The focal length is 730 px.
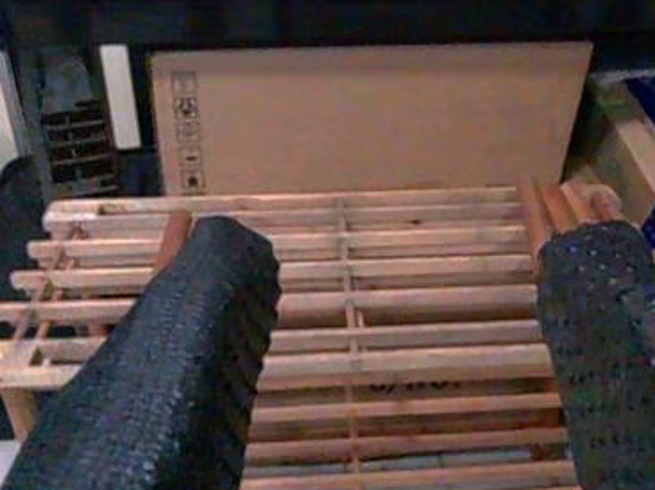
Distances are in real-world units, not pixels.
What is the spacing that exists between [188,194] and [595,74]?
1.618ft

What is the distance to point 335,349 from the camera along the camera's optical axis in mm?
542

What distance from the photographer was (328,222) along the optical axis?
26.36 inches

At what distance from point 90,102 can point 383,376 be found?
37.7cm

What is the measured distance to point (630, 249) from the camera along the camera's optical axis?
8.9 cm

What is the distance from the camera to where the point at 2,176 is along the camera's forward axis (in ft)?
3.737

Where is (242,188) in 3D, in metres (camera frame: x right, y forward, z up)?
(-0.086, 0.730, 0.058)

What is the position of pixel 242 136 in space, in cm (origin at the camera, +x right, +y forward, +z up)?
(-8.2, 69.7, 10.6)

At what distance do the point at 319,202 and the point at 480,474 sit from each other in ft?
0.955

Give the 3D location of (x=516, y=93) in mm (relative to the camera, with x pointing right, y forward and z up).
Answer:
(189, 706, 152)

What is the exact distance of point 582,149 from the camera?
0.842 m

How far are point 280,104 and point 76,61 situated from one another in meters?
0.187

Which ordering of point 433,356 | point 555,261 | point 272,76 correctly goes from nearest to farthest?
point 555,261 < point 433,356 < point 272,76

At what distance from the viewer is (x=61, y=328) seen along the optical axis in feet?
1.924

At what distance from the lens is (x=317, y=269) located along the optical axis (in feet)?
1.995

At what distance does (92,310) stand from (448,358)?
27.7cm

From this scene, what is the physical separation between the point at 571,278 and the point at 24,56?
0.629 metres

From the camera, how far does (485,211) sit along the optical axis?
67.3 centimetres

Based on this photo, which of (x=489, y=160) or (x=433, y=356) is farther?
(x=489, y=160)

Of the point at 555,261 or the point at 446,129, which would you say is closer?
the point at 555,261

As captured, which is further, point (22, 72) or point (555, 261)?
point (22, 72)

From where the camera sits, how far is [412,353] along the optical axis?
1.720 ft

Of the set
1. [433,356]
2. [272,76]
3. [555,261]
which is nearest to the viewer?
[555,261]
